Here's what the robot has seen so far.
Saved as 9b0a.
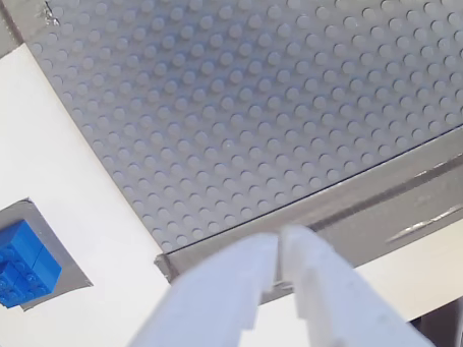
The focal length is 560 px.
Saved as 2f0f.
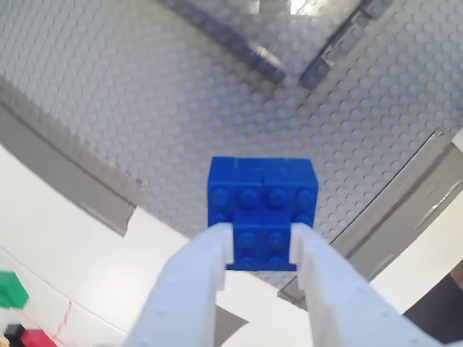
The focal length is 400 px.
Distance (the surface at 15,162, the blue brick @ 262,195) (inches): 8.4
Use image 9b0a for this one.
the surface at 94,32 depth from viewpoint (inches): 8.0
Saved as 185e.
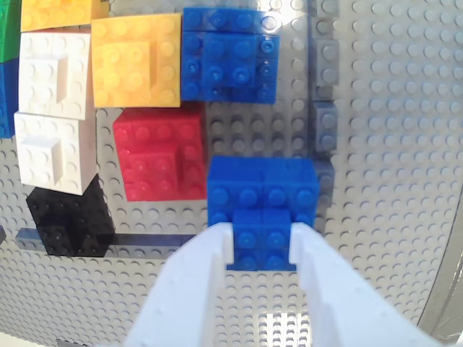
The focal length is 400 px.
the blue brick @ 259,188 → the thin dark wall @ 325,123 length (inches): 1.4
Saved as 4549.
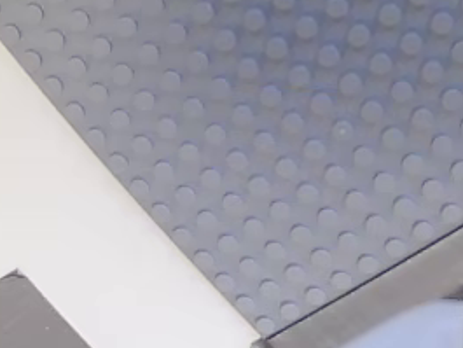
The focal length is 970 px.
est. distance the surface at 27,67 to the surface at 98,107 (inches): 0.8
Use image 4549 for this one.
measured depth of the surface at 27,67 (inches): 8.6
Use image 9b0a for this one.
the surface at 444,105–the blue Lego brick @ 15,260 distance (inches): 7.9
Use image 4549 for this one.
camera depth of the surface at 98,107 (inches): 8.7
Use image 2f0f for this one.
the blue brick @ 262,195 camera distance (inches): 4.7
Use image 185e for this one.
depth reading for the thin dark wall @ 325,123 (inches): 5.3
